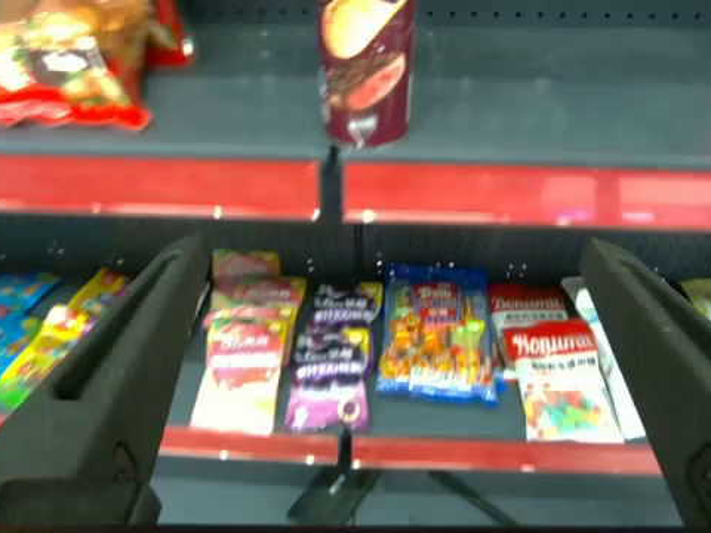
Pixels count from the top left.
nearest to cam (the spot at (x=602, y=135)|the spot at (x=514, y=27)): the spot at (x=602, y=135)
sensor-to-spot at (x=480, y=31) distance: 549 millimetres
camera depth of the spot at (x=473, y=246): 787 millimetres
